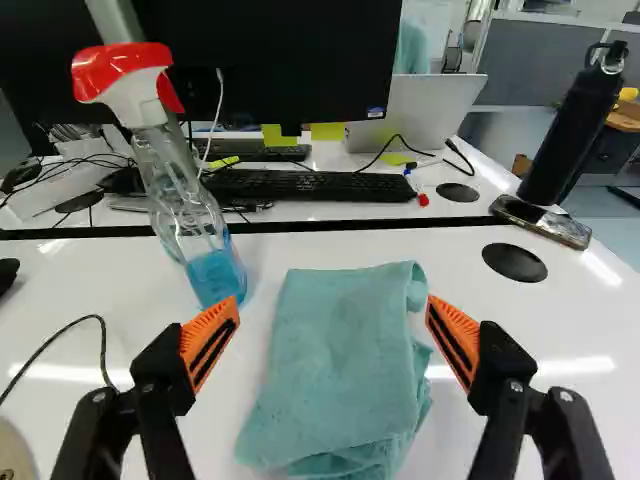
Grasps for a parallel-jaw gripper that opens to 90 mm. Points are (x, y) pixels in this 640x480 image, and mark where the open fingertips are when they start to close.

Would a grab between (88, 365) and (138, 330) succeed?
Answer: Yes

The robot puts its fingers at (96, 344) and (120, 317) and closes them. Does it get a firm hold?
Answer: Yes

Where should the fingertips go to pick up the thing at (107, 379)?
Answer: [[99, 350], [126, 332]]

